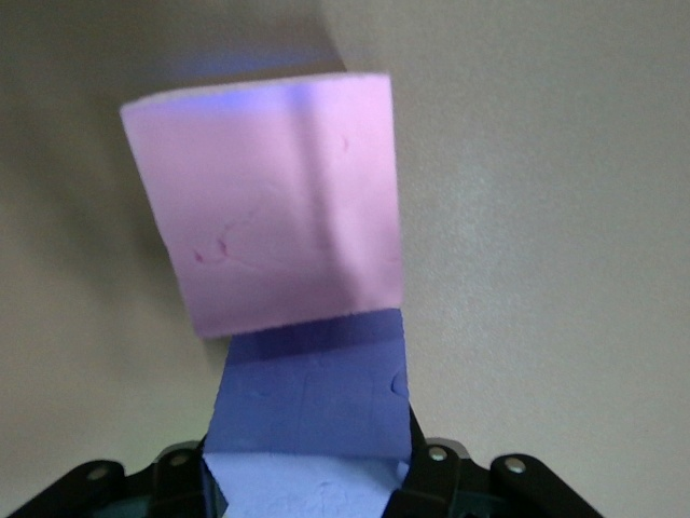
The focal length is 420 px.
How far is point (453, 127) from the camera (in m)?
0.159
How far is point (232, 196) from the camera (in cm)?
10.2
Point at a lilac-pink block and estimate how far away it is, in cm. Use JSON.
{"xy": [270, 175], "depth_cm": 10.1}
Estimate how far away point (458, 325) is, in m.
0.198
